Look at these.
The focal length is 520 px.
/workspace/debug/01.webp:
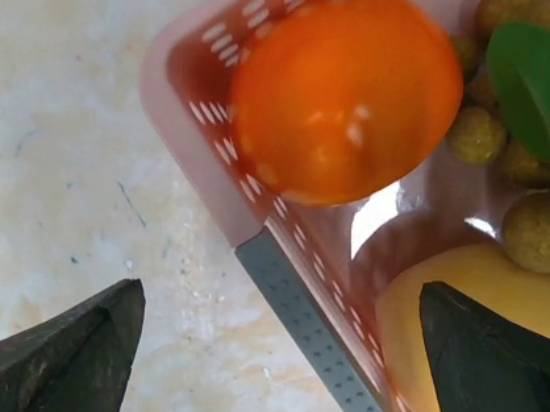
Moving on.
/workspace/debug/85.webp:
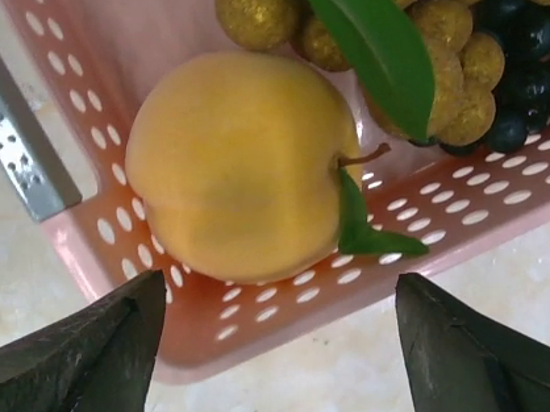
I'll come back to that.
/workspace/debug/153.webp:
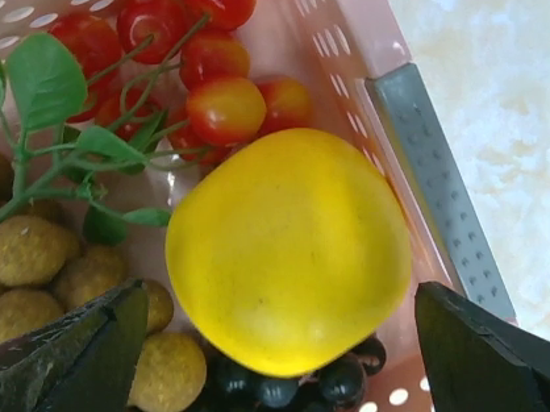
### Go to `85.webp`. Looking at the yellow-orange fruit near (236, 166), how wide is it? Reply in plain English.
A grasp on the yellow-orange fruit near (236, 166) requires a jaw opening of about 2.8 in.

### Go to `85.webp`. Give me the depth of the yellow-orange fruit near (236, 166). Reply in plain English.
The image puts the yellow-orange fruit near (236, 166) at a depth of 5.9 in.

